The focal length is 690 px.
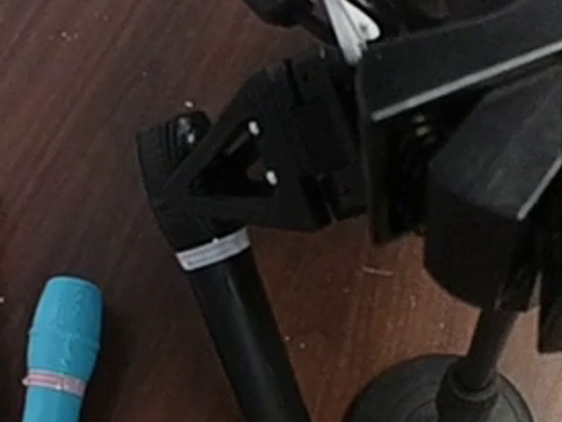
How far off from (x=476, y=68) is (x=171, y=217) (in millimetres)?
233

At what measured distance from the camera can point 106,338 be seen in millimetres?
436

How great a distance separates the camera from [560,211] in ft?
0.307

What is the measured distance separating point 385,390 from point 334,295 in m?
0.071

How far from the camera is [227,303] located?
327mm

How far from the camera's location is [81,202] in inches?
19.27

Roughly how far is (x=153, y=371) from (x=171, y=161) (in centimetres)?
16.5

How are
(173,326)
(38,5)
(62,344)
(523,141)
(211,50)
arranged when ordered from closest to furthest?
(523,141), (62,344), (173,326), (211,50), (38,5)

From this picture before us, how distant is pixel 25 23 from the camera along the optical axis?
1.959 ft

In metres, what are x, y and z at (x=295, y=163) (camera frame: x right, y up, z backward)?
(0.006, 0.018, -0.266)

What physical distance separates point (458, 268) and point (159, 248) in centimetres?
37.3

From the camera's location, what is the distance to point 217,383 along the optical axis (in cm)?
41.3

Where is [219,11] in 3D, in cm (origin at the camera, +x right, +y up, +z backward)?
(-5.2, 16.8, -56.6)

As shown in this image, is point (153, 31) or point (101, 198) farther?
point (153, 31)

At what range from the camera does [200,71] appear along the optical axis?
21.08 inches

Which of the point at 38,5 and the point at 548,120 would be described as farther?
the point at 38,5

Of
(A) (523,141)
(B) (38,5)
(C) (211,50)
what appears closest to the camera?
(A) (523,141)

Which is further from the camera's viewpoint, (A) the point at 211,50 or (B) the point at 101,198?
(A) the point at 211,50

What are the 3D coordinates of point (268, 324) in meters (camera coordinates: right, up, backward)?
(-0.006, -0.055, -0.337)

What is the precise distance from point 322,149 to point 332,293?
0.624 feet

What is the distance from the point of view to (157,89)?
53.3cm

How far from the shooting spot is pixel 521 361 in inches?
15.47

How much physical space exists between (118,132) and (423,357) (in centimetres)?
28.0
